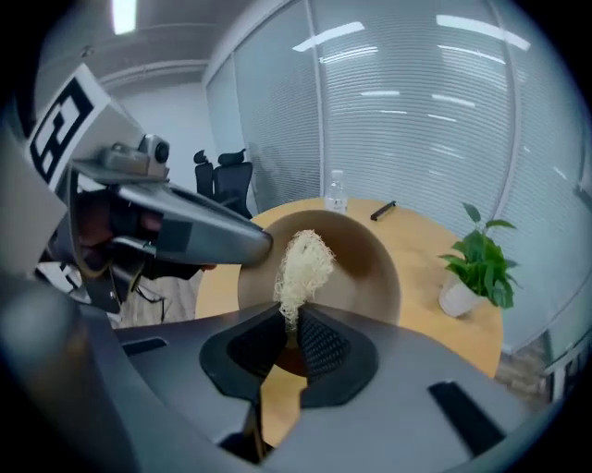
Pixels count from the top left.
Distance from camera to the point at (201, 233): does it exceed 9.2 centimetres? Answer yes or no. No
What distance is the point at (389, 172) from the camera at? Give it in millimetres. 665
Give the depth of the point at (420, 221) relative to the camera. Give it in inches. 21.1
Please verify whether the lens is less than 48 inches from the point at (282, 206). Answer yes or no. Yes
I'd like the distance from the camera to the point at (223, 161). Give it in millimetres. 1227
